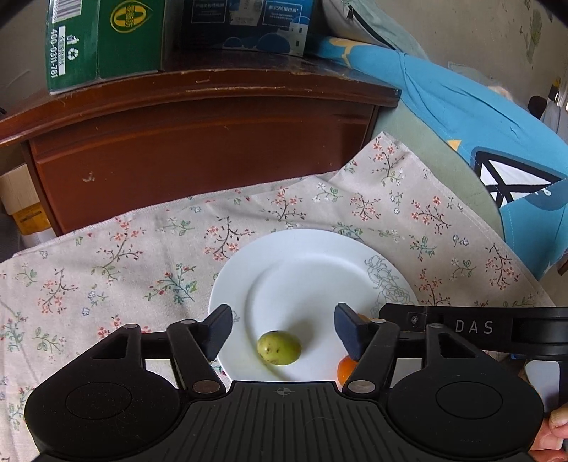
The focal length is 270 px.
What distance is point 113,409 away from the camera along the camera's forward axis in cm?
4.5

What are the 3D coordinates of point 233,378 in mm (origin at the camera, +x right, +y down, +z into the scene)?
(-38, 97, 175)

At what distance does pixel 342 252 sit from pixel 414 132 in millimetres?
203

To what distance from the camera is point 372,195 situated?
38.0cm

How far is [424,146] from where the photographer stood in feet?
1.00

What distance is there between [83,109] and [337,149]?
12.76 inches

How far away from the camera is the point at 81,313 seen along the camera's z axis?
0.19m

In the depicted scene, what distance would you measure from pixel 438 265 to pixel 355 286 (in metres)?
0.14

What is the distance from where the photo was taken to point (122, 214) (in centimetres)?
27.2

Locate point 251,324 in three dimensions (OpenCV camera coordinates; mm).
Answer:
(-28, 68, 218)

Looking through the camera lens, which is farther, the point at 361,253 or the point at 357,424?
the point at 361,253

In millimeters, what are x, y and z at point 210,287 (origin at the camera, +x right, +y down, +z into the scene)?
(-71, 40, 243)

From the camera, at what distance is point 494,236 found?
236mm

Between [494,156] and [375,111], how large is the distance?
188mm

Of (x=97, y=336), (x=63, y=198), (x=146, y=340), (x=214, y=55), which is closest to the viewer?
(x=146, y=340)

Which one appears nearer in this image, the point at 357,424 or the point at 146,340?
the point at 357,424

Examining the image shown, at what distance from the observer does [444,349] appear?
8.1cm

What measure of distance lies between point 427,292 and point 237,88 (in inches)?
12.12

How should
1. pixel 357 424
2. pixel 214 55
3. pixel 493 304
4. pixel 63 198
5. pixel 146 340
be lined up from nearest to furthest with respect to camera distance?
pixel 357 424 → pixel 146 340 → pixel 63 198 → pixel 493 304 → pixel 214 55

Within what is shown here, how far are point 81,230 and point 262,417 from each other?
0.32 metres

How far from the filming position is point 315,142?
335 millimetres

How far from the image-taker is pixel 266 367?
191 millimetres
